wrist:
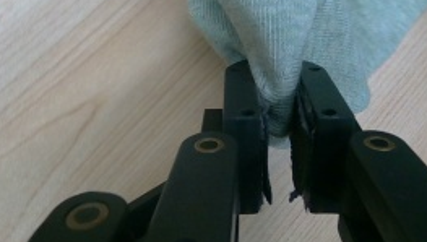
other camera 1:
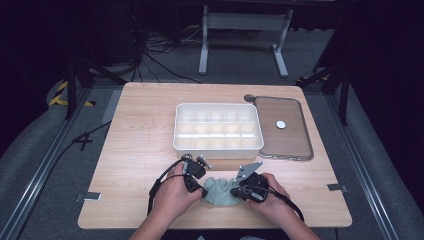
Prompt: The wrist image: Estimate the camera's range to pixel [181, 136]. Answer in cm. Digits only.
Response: 12.7

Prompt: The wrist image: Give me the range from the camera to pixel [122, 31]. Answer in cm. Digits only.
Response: 11.9

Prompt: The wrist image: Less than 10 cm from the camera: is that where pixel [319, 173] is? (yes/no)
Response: Yes

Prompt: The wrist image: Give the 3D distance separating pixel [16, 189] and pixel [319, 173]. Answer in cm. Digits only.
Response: 9.5

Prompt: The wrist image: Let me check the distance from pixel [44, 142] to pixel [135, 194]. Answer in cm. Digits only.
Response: 3.4

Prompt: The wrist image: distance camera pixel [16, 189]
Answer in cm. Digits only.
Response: 11.9

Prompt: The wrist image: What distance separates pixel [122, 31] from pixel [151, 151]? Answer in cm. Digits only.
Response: 4.2

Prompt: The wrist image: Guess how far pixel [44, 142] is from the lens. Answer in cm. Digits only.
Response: 11.9

